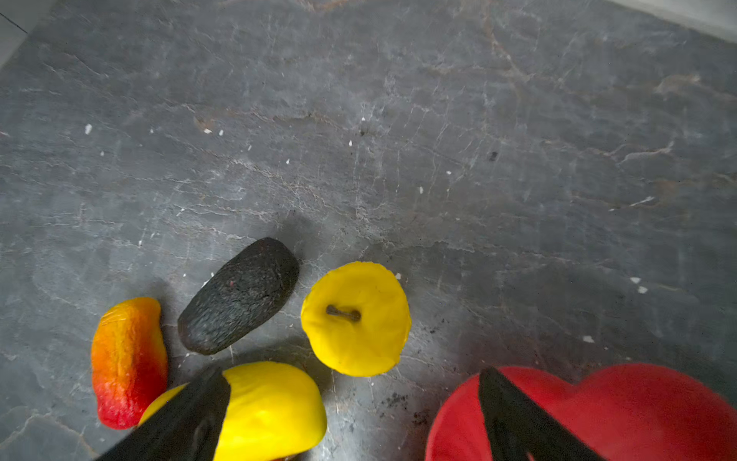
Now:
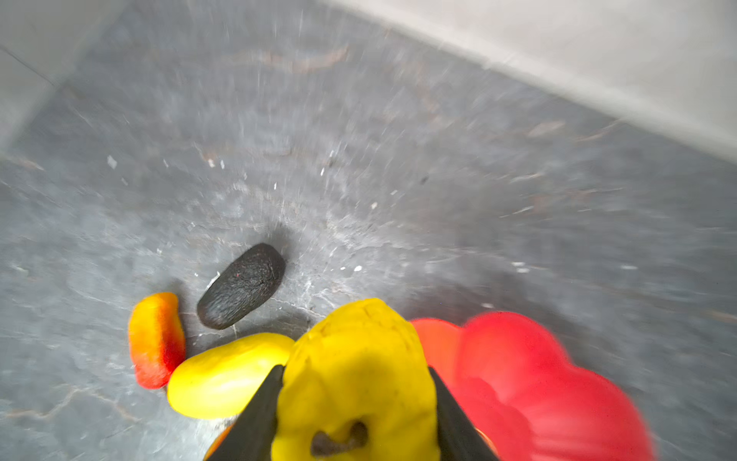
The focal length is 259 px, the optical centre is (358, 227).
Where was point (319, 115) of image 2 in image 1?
[348, 66]
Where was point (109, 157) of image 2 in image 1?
[85, 121]
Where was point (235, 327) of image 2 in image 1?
[232, 349]
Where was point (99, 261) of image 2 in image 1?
[68, 251]
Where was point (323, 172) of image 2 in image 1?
[351, 143]
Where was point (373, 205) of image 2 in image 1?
[420, 189]
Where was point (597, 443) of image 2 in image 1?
out of view
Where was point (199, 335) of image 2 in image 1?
[186, 356]
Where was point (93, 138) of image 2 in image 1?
[66, 98]
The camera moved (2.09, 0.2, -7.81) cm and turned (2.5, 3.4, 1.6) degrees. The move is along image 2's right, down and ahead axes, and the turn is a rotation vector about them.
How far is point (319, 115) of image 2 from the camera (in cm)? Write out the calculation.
Match in image 1: (348, 66)
Lens distortion: small, but non-square pixels can throw off triangulation
Depth by eye ≈ 32.1 cm
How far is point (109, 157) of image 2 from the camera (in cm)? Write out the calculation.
Match in image 1: (85, 121)
Lens distortion: small
Without the rotation = (85, 121) rotated by (-2.5, -3.4, -1.6) degrees = (53, 135)
Shift in x = 53 - 109 = -56 px
Pixels from centre = 53 - 358 = -305 px
Depth = (focal length × move right - pixels from centre × move ahead) / shift = (259 × 2.09 - (-305) × (-7.81)) / (-56) = (541.31 - 2382.05) / (-56) = -1840.74 / (-56) = 32.9 cm
